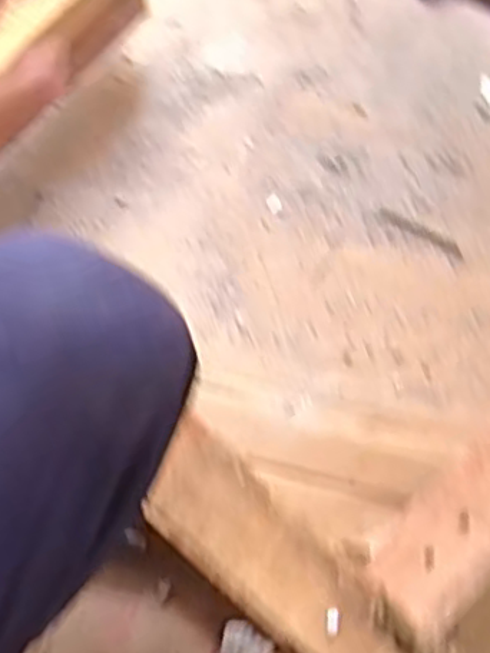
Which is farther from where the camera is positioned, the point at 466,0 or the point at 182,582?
the point at 466,0

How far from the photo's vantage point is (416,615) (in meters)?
0.463

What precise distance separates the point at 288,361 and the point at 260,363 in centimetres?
2.2

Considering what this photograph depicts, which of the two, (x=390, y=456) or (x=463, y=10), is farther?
(x=463, y=10)

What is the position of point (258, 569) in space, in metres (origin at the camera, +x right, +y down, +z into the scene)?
(0.007, 0.132, 0.450)

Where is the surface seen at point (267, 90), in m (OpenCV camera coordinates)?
(0.019, -0.202, 0.747)

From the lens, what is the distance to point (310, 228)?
0.697 m

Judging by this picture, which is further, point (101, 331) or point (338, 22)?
point (338, 22)

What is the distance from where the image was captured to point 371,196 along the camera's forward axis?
0.710 meters

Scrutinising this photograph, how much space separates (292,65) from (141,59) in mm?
132

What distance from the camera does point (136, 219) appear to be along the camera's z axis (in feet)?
2.315

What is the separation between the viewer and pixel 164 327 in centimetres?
34.0

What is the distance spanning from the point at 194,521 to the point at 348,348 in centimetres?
23.9

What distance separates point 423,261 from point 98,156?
284 mm

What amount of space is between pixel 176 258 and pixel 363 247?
5.94 inches

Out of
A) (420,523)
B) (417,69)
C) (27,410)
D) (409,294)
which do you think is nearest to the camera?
(27,410)

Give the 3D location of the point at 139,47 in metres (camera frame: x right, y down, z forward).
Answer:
(-0.091, -0.240, 0.752)

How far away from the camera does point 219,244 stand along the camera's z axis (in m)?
0.694

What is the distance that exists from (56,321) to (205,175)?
16.57 inches

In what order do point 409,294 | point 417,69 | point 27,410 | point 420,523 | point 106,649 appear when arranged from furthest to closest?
point 417,69 → point 409,294 → point 106,649 → point 420,523 → point 27,410

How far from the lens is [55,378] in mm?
315

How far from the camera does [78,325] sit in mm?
321

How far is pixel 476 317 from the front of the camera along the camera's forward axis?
66.7 cm
